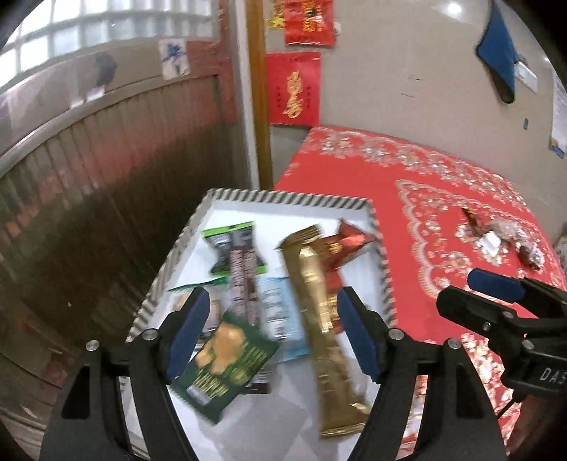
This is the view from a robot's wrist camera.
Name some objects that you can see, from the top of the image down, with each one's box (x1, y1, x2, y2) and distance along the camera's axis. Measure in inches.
red candy wrapper: [267, 52, 321, 126]; 22.9 in
white box: [123, 189, 394, 461]; 10.2 in
red candy wrapper: [313, 219, 376, 269]; 8.9 in
black green snack packet: [202, 222, 267, 276]; 9.3 in
gold foil snack wrapper: [280, 226, 369, 438]; 4.5 in
brown stick packet: [230, 245, 272, 394]; 7.4 in
red candy wrapper: [325, 269, 344, 334]; 7.7 in
clear plastic snack packet: [257, 277, 310, 363]; 6.9 in
black green snack packet: [171, 311, 279, 424]; 6.1 in

